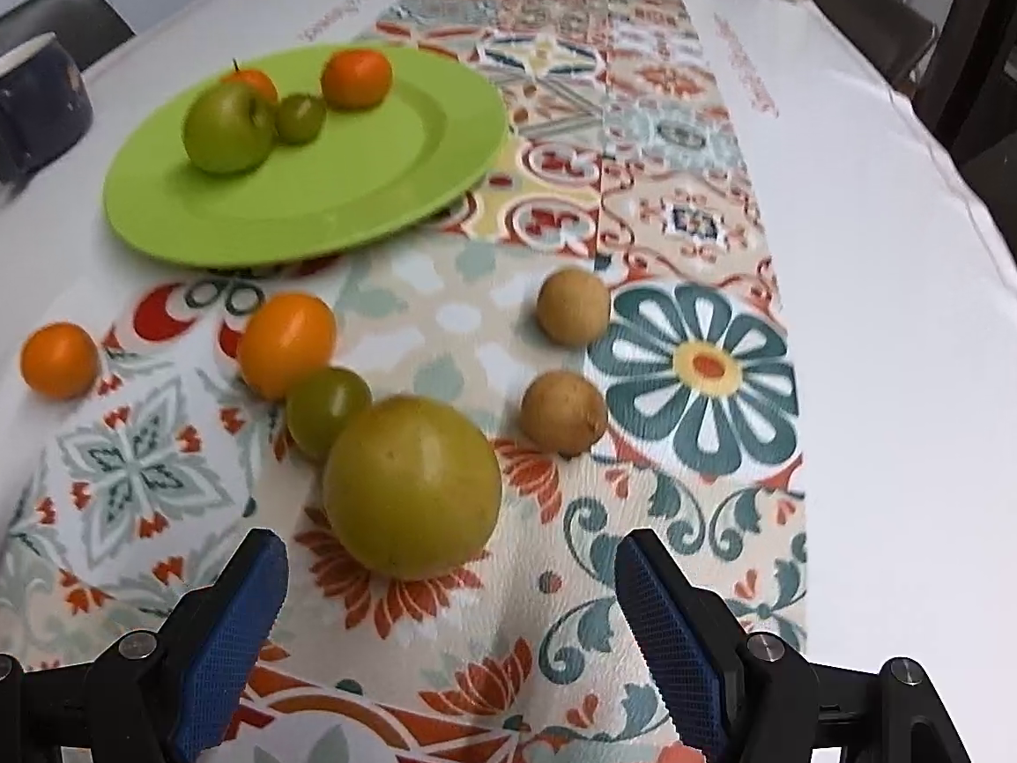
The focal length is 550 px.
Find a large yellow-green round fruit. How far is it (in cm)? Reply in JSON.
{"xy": [411, 486], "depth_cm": 12.4}
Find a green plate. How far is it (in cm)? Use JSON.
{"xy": [382, 168], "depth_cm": 25.1}
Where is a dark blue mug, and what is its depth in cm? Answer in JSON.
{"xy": [29, 96], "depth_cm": 24.4}
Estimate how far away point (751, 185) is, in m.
0.267
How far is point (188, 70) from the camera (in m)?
0.355
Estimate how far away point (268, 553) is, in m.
0.105
